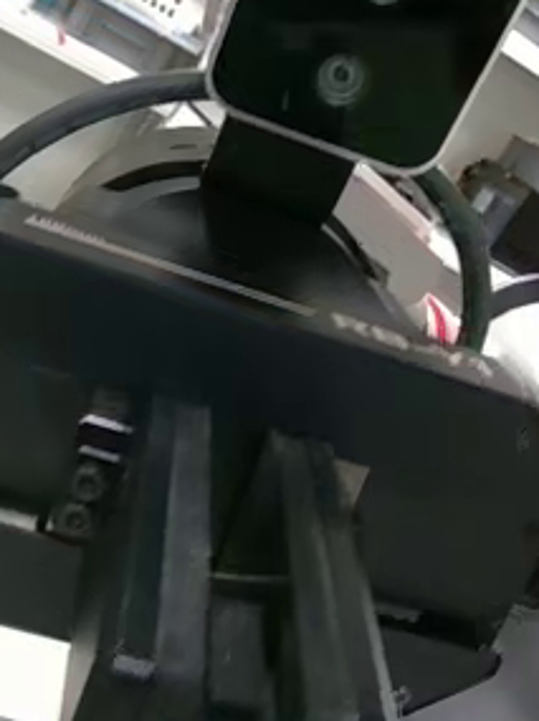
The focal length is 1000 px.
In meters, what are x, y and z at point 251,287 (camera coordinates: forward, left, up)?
(0.162, 0.003, 0.012)

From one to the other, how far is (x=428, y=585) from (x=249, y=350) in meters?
0.054

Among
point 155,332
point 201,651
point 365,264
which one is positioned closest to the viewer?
point 201,651

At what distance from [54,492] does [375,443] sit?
53 millimetres

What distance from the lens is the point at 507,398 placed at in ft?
0.521

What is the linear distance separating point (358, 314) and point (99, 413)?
0.155 feet

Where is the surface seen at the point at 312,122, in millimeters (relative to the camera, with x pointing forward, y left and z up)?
(164, -7, 39)

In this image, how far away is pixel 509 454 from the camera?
16.2cm

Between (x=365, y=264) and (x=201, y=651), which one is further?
(x=365, y=264)

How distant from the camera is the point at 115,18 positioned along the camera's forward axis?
235.3 cm

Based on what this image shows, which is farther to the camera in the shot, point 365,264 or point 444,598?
point 365,264

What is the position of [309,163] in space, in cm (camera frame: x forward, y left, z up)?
(18.9, -0.8, 3.8)

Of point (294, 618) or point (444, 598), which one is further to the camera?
point (444, 598)

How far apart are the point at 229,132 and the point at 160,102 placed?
1.5 cm

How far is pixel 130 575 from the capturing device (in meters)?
0.112

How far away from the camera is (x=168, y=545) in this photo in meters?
0.119

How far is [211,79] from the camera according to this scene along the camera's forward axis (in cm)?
16.3

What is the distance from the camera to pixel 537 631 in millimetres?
3000

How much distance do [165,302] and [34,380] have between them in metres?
0.024

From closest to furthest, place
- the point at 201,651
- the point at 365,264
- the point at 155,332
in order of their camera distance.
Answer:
the point at 201,651
the point at 155,332
the point at 365,264

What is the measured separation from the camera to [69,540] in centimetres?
16.1

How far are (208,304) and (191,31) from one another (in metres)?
2.362

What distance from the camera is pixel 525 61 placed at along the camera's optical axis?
8.536ft
